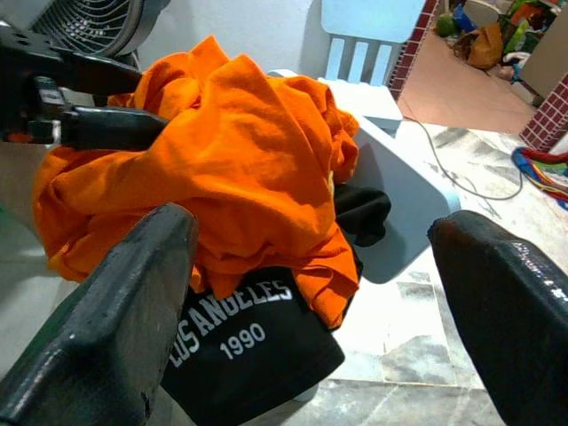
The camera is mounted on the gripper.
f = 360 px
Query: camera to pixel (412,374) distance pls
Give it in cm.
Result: 93.5 cm
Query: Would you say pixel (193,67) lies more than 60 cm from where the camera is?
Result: Nope
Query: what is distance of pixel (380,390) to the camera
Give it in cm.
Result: 89.3 cm
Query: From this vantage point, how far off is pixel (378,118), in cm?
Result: 127.0 cm
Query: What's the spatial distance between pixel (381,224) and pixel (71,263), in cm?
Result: 30.4 cm
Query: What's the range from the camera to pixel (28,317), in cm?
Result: 88.7 cm
